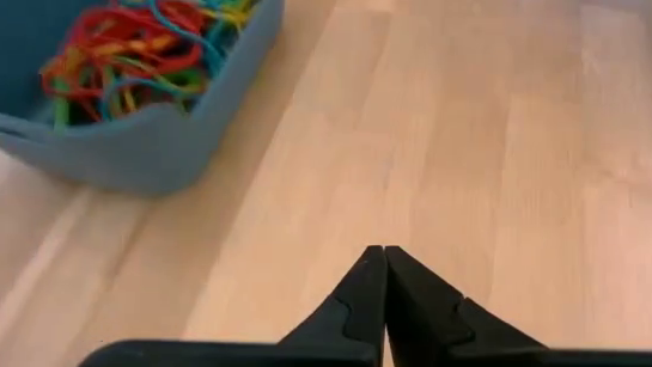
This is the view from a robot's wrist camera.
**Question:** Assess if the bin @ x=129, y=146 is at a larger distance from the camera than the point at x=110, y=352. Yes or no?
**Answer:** yes

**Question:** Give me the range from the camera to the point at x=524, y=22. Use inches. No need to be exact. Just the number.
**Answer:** 12

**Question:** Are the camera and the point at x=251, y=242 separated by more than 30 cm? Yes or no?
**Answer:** no

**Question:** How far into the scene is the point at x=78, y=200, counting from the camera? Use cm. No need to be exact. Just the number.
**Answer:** 22

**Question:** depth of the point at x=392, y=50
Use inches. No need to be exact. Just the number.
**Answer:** 11

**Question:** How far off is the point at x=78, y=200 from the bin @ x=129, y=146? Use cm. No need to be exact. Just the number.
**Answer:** 8

